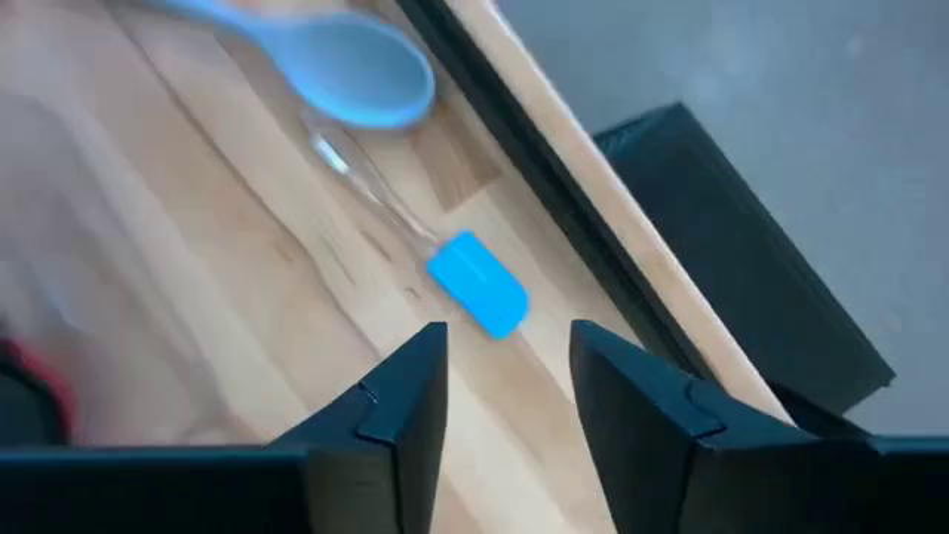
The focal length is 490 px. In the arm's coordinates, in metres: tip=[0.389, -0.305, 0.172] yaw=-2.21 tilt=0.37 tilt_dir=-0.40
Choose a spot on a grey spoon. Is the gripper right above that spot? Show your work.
Grey spoon: pixel (334, 63)
Where the gripper would land: (518, 297)
Offset right in the picture ~ -0.099 m
Offset up in the picture ~ 0.127 m
Picture right, in the arm's axes = (cos(yaw), sin(yaw)) = (cos(-2.21), sin(-2.21)) = (-0.597, -0.803)
Picture up, in the arm's axes = (-sin(yaw), cos(yaw)) = (0.803, -0.597)
Move = offset right * picture right + offset up * picture up = -0.099 * (-0.597, -0.803) + 0.127 * (0.803, -0.597) = (0.161, 0.004) m
Target = tip + move = (0.389, -0.305) + (0.161, 0.004) = (0.550, -0.301) m
Distance to move = sqrt(0.161**2 + 0.004**2) = 0.161 m
Lined up (within 0.02 m)? 0.161 >= 0.02, so no
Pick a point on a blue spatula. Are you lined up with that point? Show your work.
Blue spatula: pixel (481, 285)
Where the gripper would land: (518, 297)
Offset right in the picture ~ -0.021 m
Offset up in the picture ~ 0.007 m
Picture right, in the arm's axes = (cos(yaw), sin(yaw)) = (cos(-2.21), sin(-2.21)) = (-0.597, -0.803)
Picture up, in the arm's axes = (-sin(yaw), cos(yaw)) = (0.803, -0.597)
Move = offset right * picture right + offset up * picture up = -0.021 * (-0.597, -0.803) + 0.007 * (0.803, -0.597) = (0.018, 0.013) m
Target = tip + move = (0.389, -0.305) + (0.018, 0.013) = (0.407, -0.292) m
Distance to move = sqrt(0.018**2 + 0.013**2) = 0.022 m
Lined up (within 0.02 m)? 0.022 >= 0.02, so no
